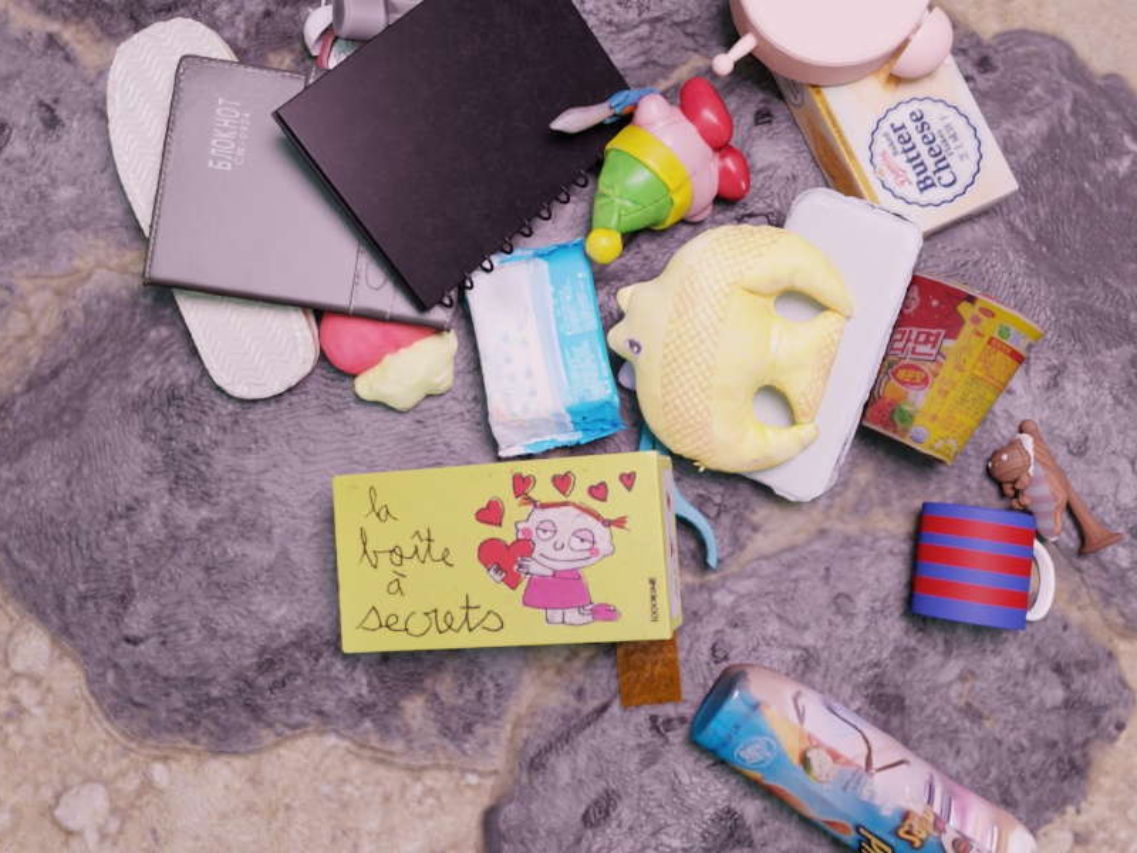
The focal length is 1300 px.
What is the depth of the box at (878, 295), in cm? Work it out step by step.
Opposite edges: (864, 201), (768, 488)
True size ≈ 20.8 cm
Size in pixels = √((864 - 768)² + (488 - 201)²) = 303 px
Distance from the camera = focal length · true size / size in pixels = 1300 · 20.8 / 303 = 89.2 cm
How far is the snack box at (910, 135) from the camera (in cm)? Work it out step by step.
Opposite edges: (775, 77), (1018, 187)
True size ≈ 19.1 cm
Size in pixels = √((1018 - 775)² + (187 - 77)²) = 267 px
Distance from the camera = focal length · true size / size in pixels = 1300 · 19.1 / 267 = 93.0 cm
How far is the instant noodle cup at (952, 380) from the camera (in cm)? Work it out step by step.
Opposite edges: (983, 294), (912, 447)
True size ≈ 11.6 cm
Size in pixels = √((983 - 912)² + (447 - 294)²) = 169 px
Distance from the camera = focal length · true size / size in pixels = 1300 · 11.6 / 169 = 89.2 cm
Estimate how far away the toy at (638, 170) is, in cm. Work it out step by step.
Opposite edges: (584, 240), (750, 182)
True size ≈ 12.0 cm
Size in pixels = √((750 - 584)² + (240 - 182)²) = 176 px
Distance from the camera = focal length · true size / size in pixels = 1300 · 12.0 / 176 = 88.6 cm
